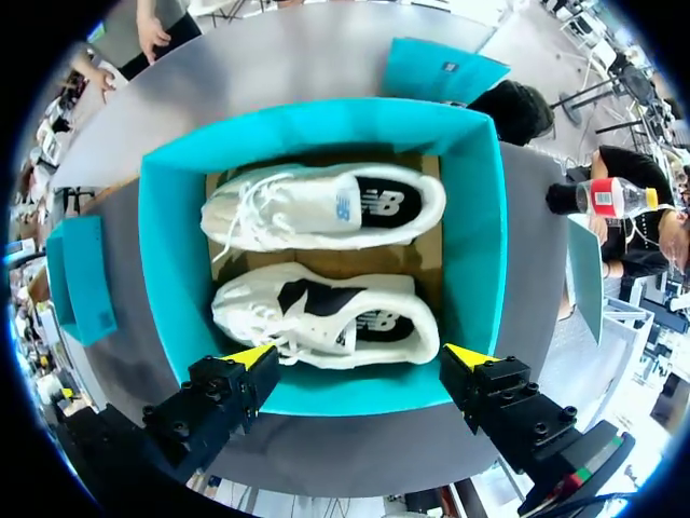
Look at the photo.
Which has the larger distance to the camera, point (394, 454) or point (277, 144)? Reply in plain English.

Point (394, 454) lies farther out.

Give me the range from the camera to the shoebox at pixel (480, 216). [mm] Reply in plain English.

Approximately 211 millimetres.

Of point (295, 407) and point (541, 212), which sits deeper in the scene? Reply in plain English.

The more distant is point (541, 212).

